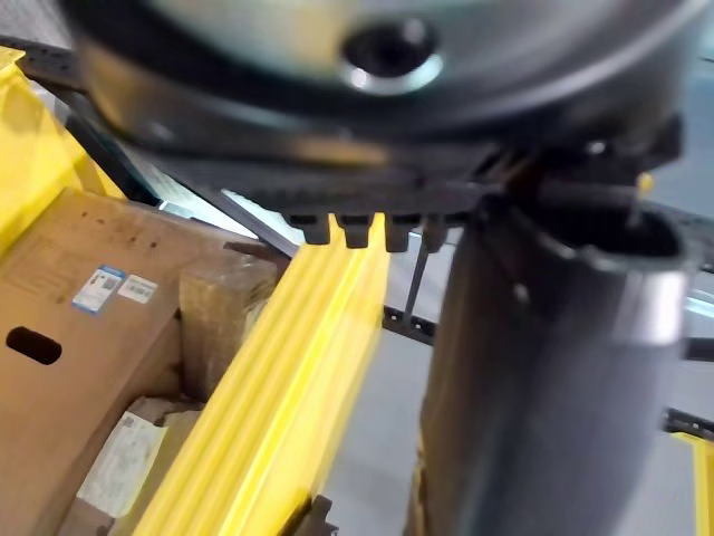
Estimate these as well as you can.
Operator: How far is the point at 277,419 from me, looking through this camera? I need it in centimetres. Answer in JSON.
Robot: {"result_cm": 20.0}
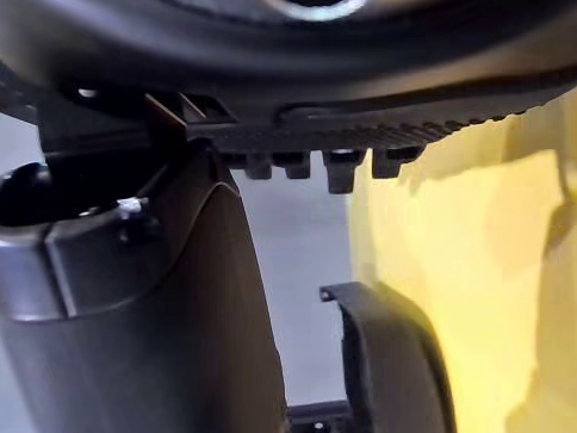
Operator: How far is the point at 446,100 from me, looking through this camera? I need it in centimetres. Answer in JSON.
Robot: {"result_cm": 6.3}
